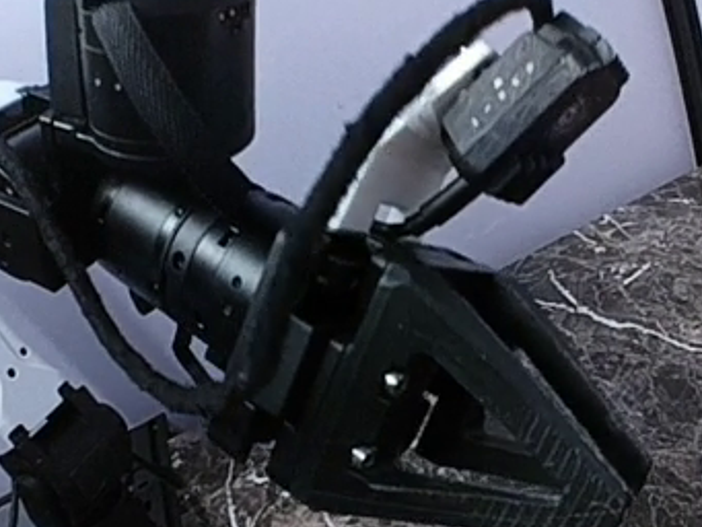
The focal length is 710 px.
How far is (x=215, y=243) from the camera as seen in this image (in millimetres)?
214

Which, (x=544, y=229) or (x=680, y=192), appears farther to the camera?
(x=544, y=229)

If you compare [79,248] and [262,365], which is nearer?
[262,365]

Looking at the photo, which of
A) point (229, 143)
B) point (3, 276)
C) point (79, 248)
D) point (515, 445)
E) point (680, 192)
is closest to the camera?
point (515, 445)

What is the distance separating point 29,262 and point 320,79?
45.7 centimetres

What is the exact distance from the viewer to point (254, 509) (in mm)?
513

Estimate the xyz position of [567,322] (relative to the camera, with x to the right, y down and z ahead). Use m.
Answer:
(0.185, 0.049, 0.583)

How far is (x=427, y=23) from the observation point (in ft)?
2.238

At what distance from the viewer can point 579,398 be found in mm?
193

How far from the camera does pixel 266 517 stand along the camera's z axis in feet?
1.636

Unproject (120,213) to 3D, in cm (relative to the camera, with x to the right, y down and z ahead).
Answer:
(-8.0, -1.8, 23.7)

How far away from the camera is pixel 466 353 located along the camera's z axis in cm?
15.8

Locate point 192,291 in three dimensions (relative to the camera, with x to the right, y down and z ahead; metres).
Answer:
(-0.049, 0.008, 0.217)

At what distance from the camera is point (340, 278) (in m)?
0.183

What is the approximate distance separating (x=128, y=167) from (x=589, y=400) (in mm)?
160

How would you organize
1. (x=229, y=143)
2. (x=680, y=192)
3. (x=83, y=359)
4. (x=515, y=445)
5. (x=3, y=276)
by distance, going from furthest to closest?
(x=680, y=192) → (x=83, y=359) → (x=3, y=276) → (x=229, y=143) → (x=515, y=445)

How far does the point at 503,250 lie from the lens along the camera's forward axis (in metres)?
0.777

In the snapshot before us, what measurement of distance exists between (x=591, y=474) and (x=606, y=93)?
0.102 meters

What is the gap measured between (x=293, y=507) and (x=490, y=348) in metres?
0.384

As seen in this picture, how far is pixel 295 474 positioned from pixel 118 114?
0.120 metres

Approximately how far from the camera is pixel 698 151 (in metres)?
0.816

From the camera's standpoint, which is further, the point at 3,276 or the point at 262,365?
the point at 3,276

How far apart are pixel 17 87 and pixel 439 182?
216 mm
